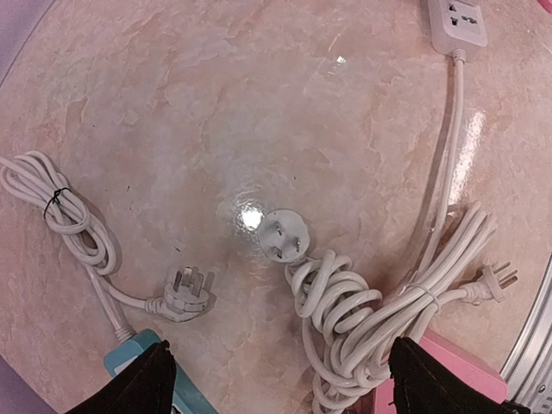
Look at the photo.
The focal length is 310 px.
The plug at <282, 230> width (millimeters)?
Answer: 32mm
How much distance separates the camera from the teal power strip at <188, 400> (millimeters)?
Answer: 212mm
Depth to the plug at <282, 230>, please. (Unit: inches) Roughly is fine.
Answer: 8in
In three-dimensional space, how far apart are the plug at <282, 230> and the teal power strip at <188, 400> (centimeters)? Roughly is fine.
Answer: 17cm
